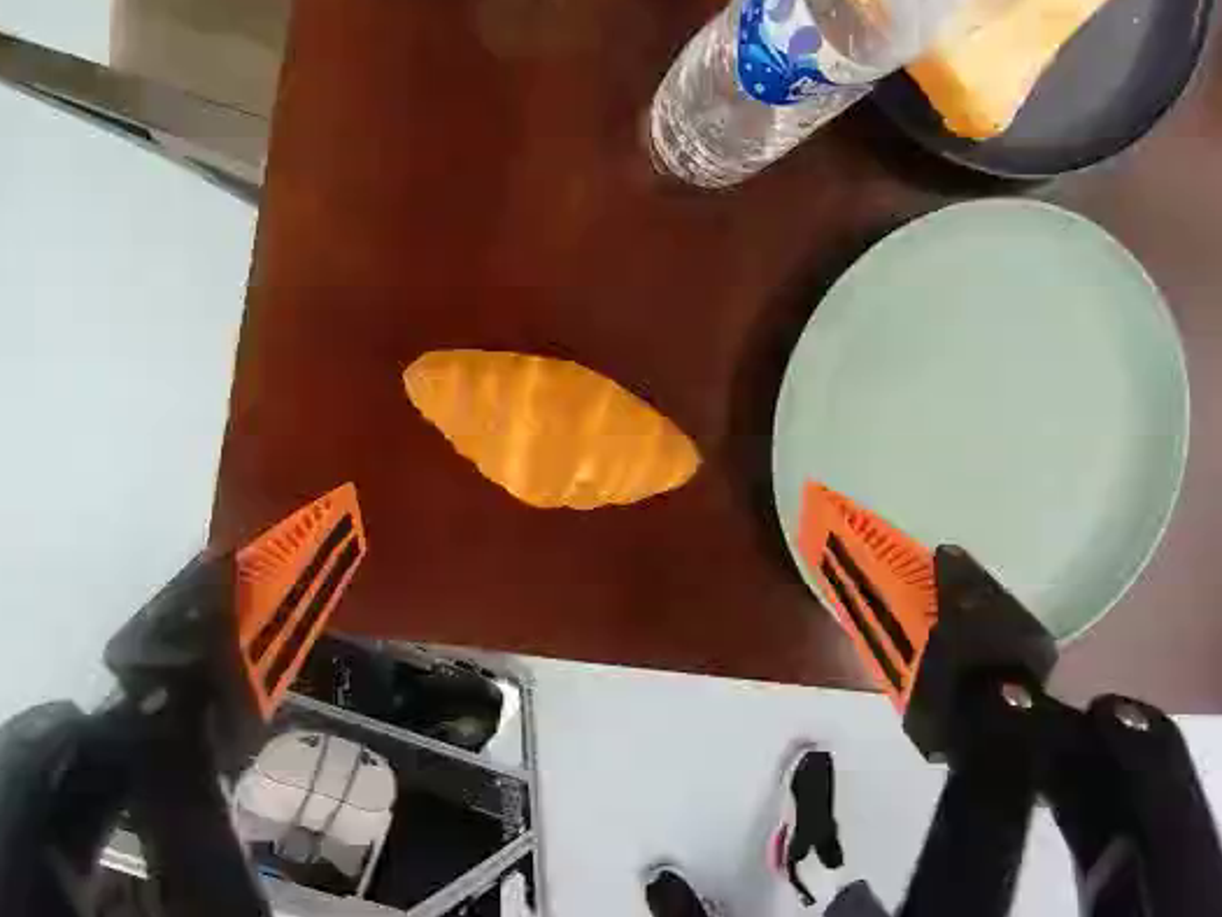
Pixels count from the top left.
> Please estimate the real-world length of the croissant @ (550, 434), taking its longest visible dimension. Use millimetres.
122 mm
> For my lab report, what is the width of the croissant @ (550, 434) in millimetres?
65 mm
> For this image, determine the depth of the dark table @ (580, 603). Use millimetres.
293 mm
> Give me the direct distance from the dark plate @ (1085, 136) to the dark table @ (580, 603). Use millimetres.
375 mm
> Distance of the dark plate @ (1085, 136) from the lens in millimetres?
300 mm
